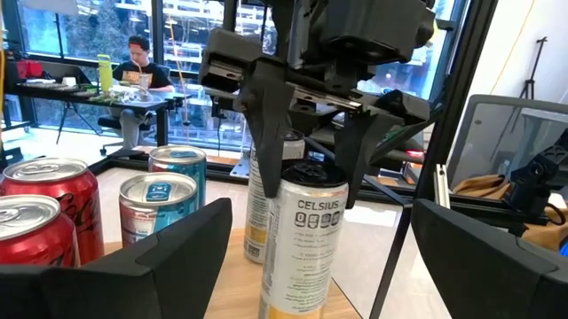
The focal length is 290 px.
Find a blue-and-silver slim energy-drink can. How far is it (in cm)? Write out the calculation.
Pixel: (156, 198)
Edge pixels: (121, 216), (193, 180)
Apparent size = √((193 − 121)² + (216 − 180)²) = 80 px
Real size ≈ 5.4 cm
Distance = focal length × real size ÷ apparent size = 290 × 5.4 ÷ 80 = 19.6 cm
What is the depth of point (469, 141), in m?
1.25
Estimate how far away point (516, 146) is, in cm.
126.6
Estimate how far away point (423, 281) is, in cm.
42.1
